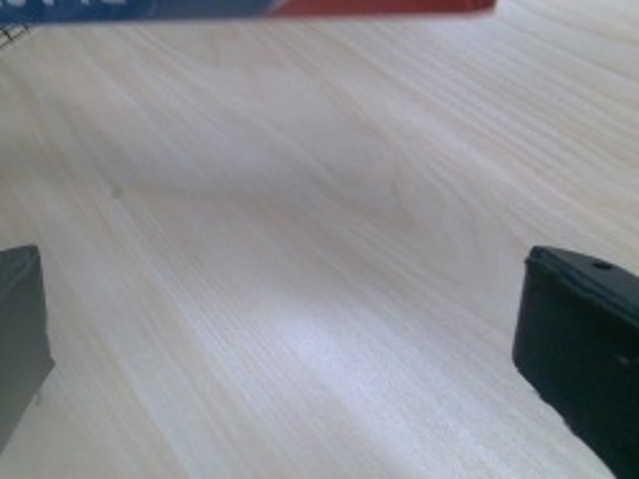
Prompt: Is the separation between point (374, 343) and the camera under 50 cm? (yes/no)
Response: Yes

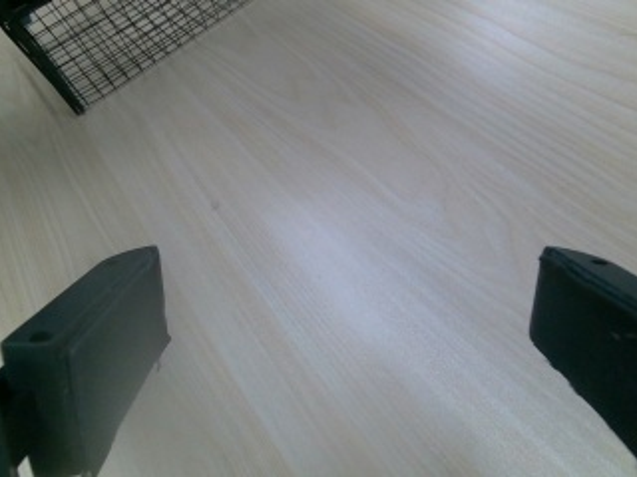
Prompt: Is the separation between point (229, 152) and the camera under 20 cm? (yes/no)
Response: No

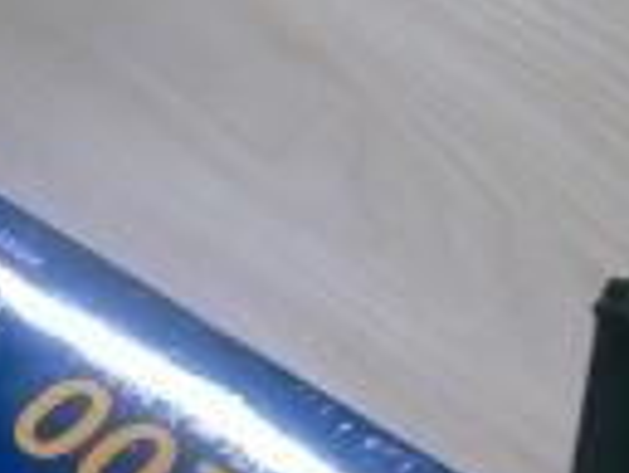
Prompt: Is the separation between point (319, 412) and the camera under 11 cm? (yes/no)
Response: No

